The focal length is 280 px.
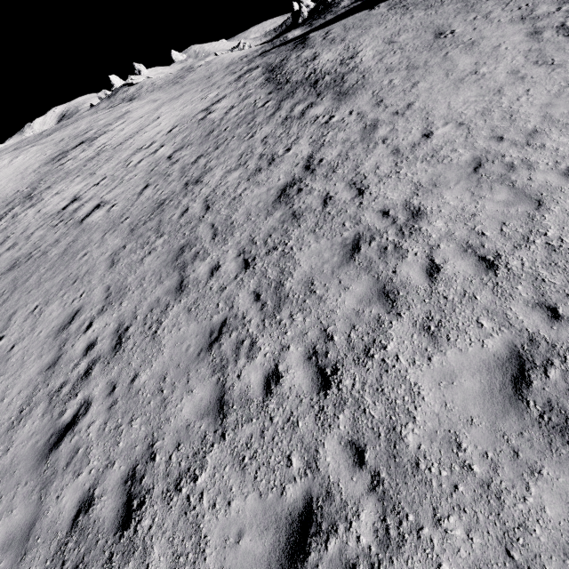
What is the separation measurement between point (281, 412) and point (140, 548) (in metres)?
2.98

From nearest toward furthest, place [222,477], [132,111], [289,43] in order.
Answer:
1. [222,477]
2. [289,43]
3. [132,111]

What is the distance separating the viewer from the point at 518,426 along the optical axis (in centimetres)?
410

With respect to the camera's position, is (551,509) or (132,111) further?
(132,111)

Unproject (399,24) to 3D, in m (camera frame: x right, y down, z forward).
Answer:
(7.13, -16.10, 17.61)

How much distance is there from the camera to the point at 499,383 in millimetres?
4496

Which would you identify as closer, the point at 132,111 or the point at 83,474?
the point at 83,474

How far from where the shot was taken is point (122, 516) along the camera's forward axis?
16.2 feet

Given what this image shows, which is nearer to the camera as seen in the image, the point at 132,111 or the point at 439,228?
the point at 439,228

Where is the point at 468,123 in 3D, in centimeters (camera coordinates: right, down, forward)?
(588, -517, 911)

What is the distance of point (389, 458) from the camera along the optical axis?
4.33m

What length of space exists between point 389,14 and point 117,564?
96.7 ft

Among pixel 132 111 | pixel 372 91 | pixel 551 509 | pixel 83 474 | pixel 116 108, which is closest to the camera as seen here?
pixel 551 509

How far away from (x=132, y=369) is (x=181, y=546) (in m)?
3.96

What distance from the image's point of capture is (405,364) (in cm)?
511

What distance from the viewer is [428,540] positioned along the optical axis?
144 inches

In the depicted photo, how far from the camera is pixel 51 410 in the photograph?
7105 millimetres

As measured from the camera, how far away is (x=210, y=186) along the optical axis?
39.8ft

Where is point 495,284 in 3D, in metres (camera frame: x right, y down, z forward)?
(4.11, -0.01, 5.54)

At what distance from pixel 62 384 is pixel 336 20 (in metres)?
34.3

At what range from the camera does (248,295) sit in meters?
7.44

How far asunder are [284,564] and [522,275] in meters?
6.30

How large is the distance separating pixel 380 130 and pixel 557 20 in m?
8.98
